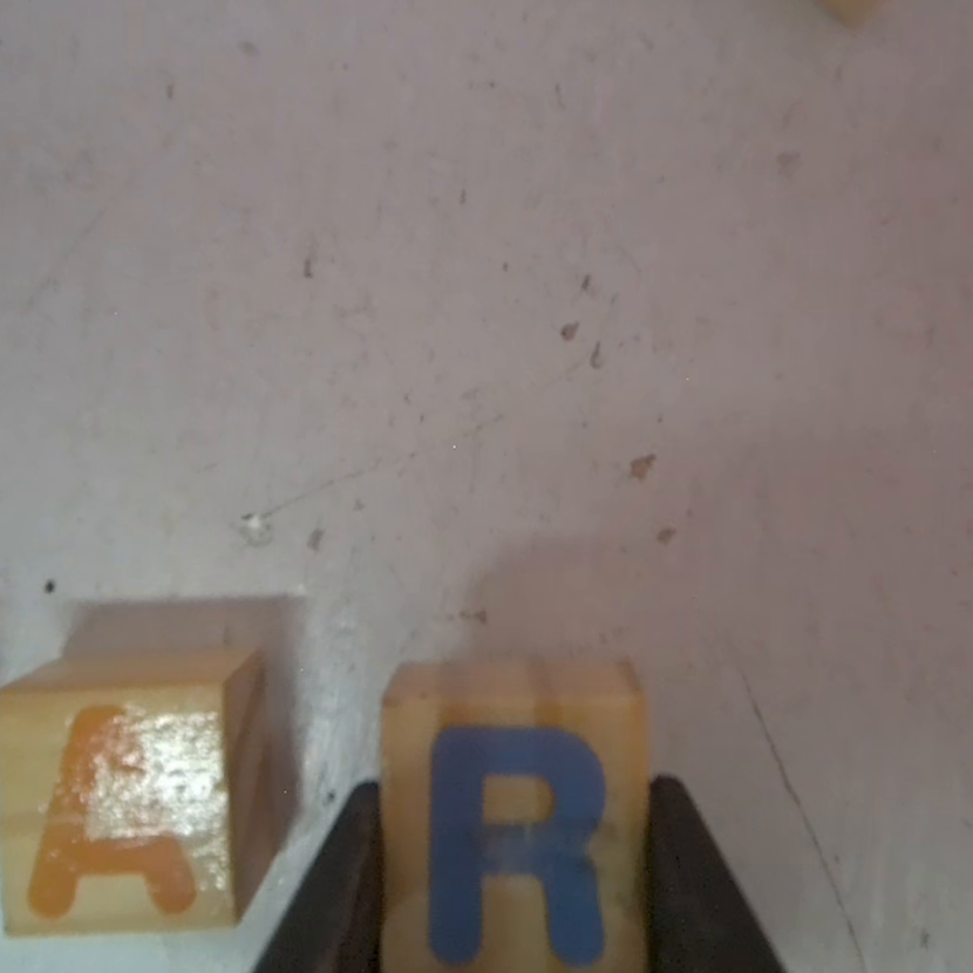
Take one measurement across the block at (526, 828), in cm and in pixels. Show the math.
True size: about 2.9 cm
Opposite edges: (383, 828), (645, 828)
Size in pixels = 645 - 383 = 262 px
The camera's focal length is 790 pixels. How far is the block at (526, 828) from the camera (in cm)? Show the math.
Depth = focal length * true size / size in pixels = 790 * 2.9 / 262 = 8.7 cm
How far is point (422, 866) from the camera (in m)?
0.085
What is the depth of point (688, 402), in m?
0.113
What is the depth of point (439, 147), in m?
0.114
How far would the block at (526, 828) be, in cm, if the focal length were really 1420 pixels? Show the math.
Depth = focal length * true size / size in pixels = 1420 * 2.9 / 262 = 15.7 cm
